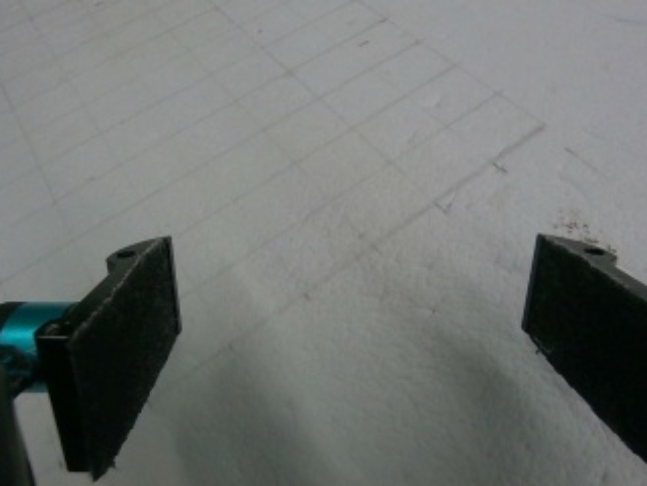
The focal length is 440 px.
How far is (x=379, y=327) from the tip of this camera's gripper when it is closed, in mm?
18

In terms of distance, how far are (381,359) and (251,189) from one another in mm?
66

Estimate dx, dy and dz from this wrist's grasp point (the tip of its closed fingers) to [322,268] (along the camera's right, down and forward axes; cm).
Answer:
(-0.4, 0.1, 1.0)

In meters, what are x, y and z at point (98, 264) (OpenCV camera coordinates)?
(-0.067, 0.006, 0.128)

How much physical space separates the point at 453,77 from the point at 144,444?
0.149m

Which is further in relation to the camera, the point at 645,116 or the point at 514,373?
the point at 645,116

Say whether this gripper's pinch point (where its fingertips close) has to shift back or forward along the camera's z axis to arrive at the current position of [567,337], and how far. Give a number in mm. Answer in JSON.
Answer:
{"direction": "back", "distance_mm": 29}

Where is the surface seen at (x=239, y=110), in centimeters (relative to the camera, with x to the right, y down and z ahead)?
(-3.0, -4.8, 15.7)

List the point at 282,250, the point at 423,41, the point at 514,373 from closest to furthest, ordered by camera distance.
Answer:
the point at 514,373, the point at 282,250, the point at 423,41

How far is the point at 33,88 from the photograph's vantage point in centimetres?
17.3

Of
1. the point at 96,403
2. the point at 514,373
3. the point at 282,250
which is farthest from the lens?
the point at 282,250

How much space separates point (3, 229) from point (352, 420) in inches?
4.91

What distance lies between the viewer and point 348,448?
0.324 ft

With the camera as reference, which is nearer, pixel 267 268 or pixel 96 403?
pixel 96 403

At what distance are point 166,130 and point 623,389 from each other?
0.147 metres

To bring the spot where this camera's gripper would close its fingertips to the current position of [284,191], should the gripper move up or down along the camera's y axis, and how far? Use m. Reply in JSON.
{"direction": "up", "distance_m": 0.023}

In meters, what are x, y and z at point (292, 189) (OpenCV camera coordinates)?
(-0.010, -0.017, 0.137)

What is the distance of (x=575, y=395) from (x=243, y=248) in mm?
91

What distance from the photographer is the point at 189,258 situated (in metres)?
0.127

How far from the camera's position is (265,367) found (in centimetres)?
10.9

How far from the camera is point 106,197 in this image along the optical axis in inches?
5.55

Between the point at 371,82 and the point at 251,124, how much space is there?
0.046m

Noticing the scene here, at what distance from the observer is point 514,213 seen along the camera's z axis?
127 mm

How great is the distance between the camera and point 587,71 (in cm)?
15.4

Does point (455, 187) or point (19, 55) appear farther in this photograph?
point (19, 55)

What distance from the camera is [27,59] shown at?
0.602ft

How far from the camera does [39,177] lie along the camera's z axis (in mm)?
148
